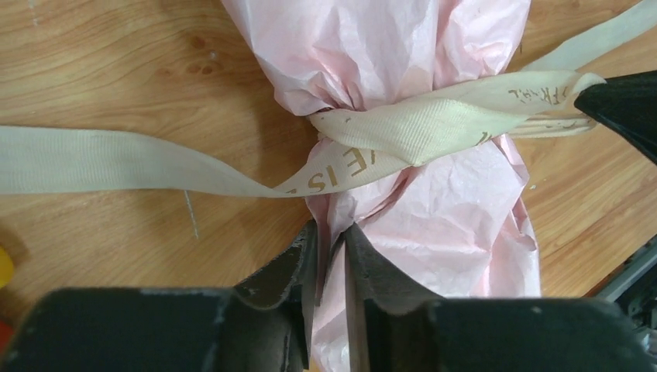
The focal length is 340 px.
Which direction and how far sideways to align the fingertips with the pink paper at (352, 54), in metres?
Answer:
0.007m right
Approach-axis distance from fingertips to the pink paper at (352, 54), please. In metres, please.
Answer:
0.028m
